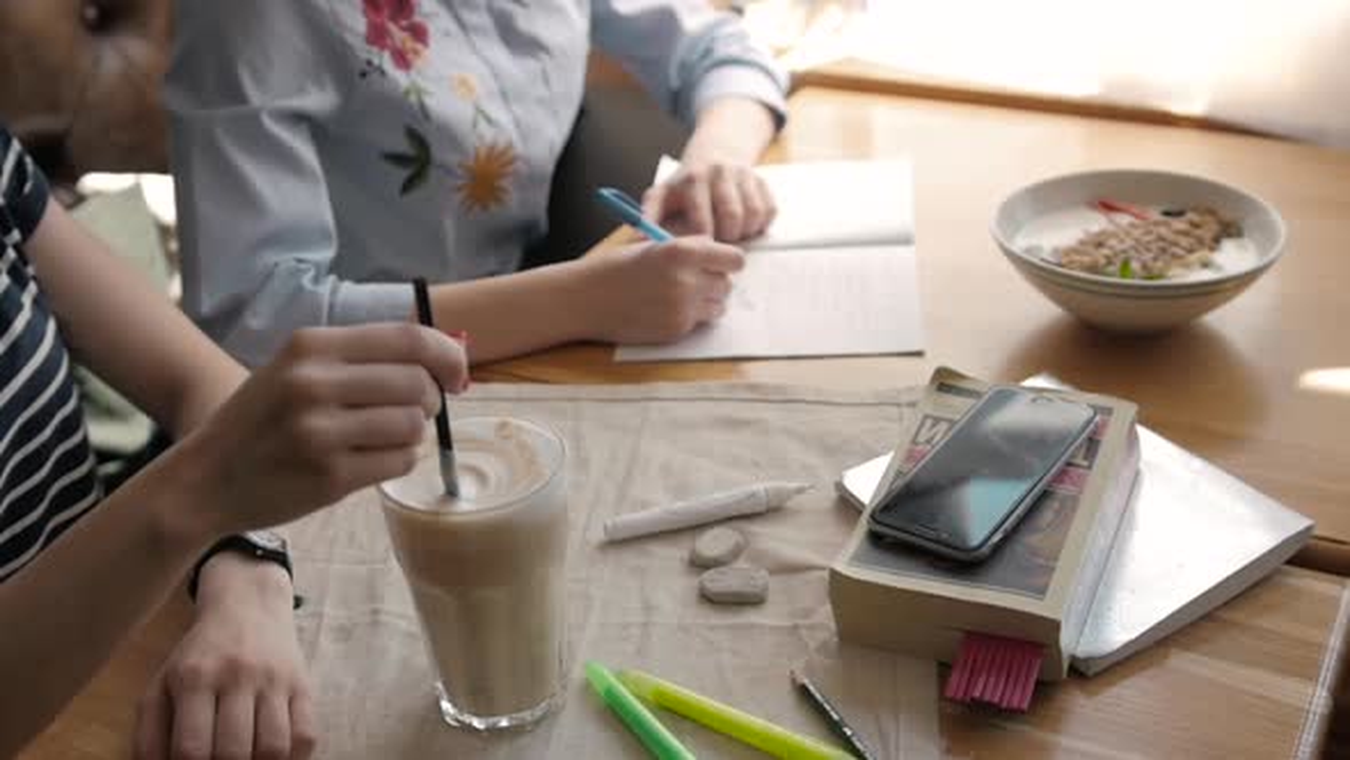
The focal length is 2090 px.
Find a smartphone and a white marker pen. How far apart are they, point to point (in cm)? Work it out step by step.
Smartphone: pixel (982, 472), depth: about 105.5 cm
White marker pen: pixel (703, 509), depth: about 112.0 cm
Offset across the image: about 14.2 cm
Depth offset = 112.0 - 105.5 = 6.5 cm
Straight-line distance = sqrt(offset across the image^2 + depth offset^2) = sqrt(14.2^2 + 6.5^2) = 15.6 cm
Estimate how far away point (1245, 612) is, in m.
1.041
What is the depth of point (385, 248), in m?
1.534
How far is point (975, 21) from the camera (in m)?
1.697
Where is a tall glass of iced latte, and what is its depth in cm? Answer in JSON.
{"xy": [488, 571], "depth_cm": 97.6}
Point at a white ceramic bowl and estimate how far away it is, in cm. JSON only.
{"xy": [1133, 296], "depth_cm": 122.1}
